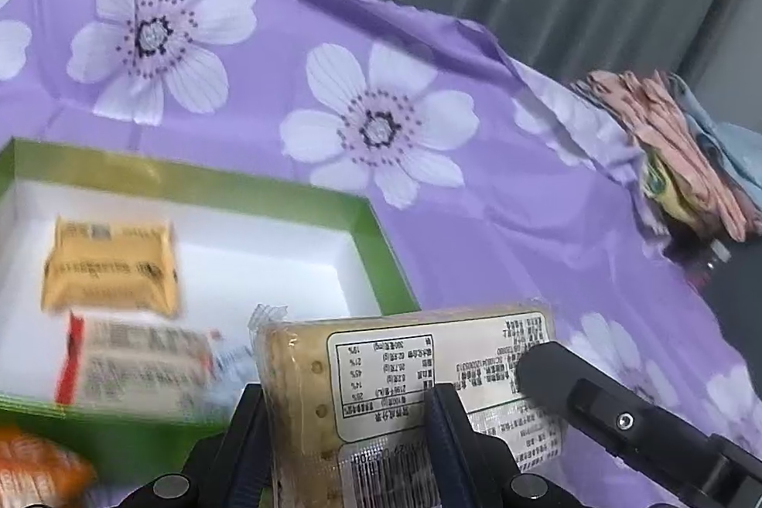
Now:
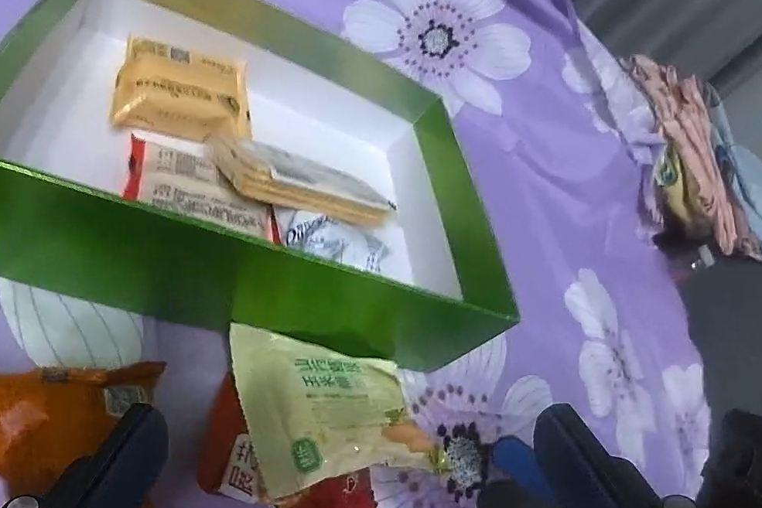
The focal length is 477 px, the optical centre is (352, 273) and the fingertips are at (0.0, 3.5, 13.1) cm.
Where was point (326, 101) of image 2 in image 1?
[259, 235]
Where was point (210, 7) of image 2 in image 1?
[123, 178]
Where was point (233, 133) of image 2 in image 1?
[158, 298]
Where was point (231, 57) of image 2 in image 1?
[154, 219]
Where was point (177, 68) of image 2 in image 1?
[98, 246]
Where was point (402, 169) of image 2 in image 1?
[349, 279]
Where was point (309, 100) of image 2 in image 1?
[242, 238]
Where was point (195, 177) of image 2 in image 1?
[128, 346]
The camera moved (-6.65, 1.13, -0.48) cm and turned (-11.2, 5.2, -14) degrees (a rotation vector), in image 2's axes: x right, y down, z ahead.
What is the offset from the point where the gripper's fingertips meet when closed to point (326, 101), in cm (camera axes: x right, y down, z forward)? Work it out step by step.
In image 1: (259, 235)
Lens distortion: small
Without the rotation = (259, 235) rotated by (11.2, -5.2, 14) degrees = (233, 109)
Disparity in x = 233 - 326 = -93 px
Pixels from centre = 233 - 352 = -119 px
Depth = (focal length * move right - pixels from centre * move ahead) / disparity = (477 * (-6.65) - (-119) * (-0.48)) / (-93) = (-3172.05 - 57.12) / (-93) = -3229.17 / (-93) = 34.7 cm
Right of the camera: about -2.0 cm
Down from the camera: about -13.1 cm
From the fingertips = (right, down, depth) - fingertips = (-2.0, -13.1, 34.7) - (0.0, 3.5, 13.1) = (-2.0, -16.6, 21.6) cm
Between the fingers? no
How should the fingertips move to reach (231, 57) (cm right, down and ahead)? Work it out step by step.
In image 1: (154, 219)
Lens distortion: large, but it mostly cancels out here
Without the rotation = (154, 219) rotated by (11.2, -5.2, 14) degrees = (122, 60)
Disparity in x = 122 - 231 = -109 px
Pixels from centre = 122 - 352 = -230 px
Depth = (focal length * move right - pixels from centre * move ahead) / disparity = (477 * (-6.65) - (-230) * (-0.48)) / (-109) = (-3172.05 - 110.4) / (-109) = -3282.45 / (-109) = 30.1 cm
Right of the camera: about -8.4 cm
Down from the camera: about -15.1 cm
From the fingertips = (right, down, depth) - fingertips = (-8.4, -15.1, 30.1) - (0.0, 3.5, 13.1) = (-8.4, -18.6, 17.0) cm
Between the fingers? no
